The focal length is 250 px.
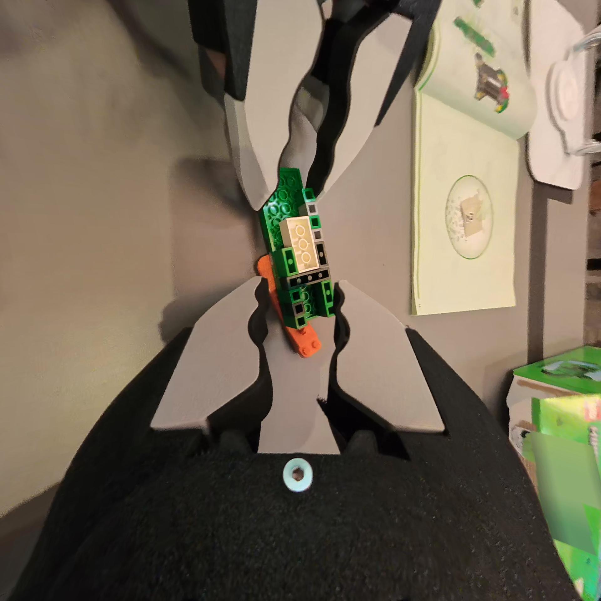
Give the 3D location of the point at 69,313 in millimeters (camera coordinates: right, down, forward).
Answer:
(-111, 6, 121)

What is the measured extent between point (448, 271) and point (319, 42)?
219 millimetres

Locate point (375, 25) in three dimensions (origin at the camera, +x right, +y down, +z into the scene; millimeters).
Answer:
(30, -111, 102)

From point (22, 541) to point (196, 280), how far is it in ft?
0.465

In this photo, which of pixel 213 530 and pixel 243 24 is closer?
pixel 213 530

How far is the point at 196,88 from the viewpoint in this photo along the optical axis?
0.467ft

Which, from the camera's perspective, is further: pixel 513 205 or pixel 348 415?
pixel 513 205

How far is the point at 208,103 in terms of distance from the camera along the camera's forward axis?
0.146 metres

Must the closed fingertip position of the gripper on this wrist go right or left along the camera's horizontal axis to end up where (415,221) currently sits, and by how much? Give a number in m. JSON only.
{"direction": "right", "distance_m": 0.102}

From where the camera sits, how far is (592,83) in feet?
1.293

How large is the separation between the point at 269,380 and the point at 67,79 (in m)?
0.166

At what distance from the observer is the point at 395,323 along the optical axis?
0.095 metres

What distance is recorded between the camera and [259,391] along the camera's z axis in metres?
0.071

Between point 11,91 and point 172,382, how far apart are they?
149 mm

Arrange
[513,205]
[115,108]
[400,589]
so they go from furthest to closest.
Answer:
1. [513,205]
2. [115,108]
3. [400,589]

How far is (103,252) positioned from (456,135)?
31.1 cm

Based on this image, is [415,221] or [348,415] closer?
[348,415]

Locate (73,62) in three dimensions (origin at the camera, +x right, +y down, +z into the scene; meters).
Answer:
(-0.106, -0.111, 0.118)

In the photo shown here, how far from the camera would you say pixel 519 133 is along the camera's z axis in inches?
11.35

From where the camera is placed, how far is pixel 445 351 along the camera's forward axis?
0.835 ft

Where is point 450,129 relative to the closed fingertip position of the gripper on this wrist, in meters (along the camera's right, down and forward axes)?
(0.144, -0.154, 0.098)

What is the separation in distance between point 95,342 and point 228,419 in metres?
0.104

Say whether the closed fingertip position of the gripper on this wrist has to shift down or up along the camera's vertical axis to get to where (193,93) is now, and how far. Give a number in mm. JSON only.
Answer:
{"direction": "up", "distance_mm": 107}

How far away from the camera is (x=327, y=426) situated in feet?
0.629

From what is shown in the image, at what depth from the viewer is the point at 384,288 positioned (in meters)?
0.214

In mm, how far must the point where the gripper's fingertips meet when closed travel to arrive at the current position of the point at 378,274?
94

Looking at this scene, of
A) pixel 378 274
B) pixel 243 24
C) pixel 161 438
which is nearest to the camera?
pixel 161 438
